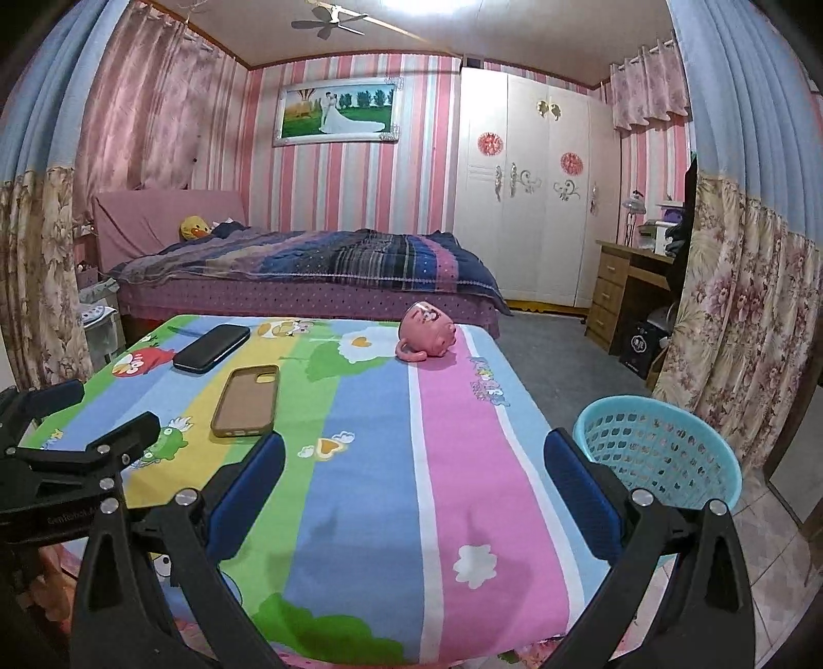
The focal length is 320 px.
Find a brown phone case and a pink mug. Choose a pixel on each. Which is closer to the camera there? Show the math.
Brown phone case: pixel (244, 412), depth ≈ 33.2 cm
Pink mug: pixel (427, 331), depth ≈ 48.9 cm
Depths: 33.2 < 48.9
Answer: brown phone case
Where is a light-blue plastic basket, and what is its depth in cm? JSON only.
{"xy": [658, 446], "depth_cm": 35.8}
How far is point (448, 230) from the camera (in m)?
3.027
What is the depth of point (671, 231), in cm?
124.7
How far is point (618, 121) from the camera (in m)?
1.953
